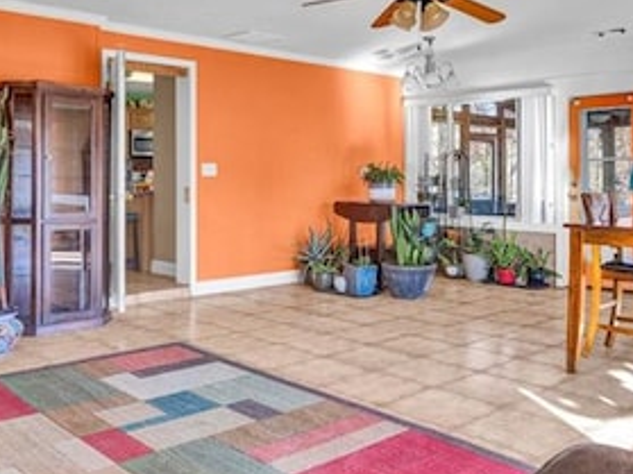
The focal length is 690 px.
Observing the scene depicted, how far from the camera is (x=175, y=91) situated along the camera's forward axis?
22.3 ft

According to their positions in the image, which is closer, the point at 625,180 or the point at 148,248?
the point at 625,180

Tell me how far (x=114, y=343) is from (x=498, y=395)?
2610 millimetres

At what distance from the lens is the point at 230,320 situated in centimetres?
550

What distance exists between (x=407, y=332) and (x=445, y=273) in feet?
9.49

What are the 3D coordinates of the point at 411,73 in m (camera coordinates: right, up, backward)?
(0.71, 1.22, -4.97)

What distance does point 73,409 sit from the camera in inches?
138

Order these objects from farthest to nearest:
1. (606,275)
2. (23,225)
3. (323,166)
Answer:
(323,166)
(23,225)
(606,275)

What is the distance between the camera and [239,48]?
6.67m

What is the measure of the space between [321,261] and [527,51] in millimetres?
3031

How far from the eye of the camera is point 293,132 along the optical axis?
23.8ft

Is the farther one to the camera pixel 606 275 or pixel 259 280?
pixel 259 280

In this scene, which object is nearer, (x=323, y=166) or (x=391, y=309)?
(x=391, y=309)

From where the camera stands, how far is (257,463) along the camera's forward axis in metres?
2.84

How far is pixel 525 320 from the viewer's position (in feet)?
17.8

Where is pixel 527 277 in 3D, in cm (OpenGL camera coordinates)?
(219, -41, -705)

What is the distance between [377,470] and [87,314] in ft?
10.7

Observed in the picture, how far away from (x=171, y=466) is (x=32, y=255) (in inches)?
109

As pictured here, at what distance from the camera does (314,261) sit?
278 inches

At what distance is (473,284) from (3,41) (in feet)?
16.2

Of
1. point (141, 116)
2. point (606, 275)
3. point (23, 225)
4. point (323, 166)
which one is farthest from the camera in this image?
point (141, 116)

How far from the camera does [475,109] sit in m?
7.91

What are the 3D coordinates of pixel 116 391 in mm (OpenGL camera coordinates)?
(-1060, -813, -3783)
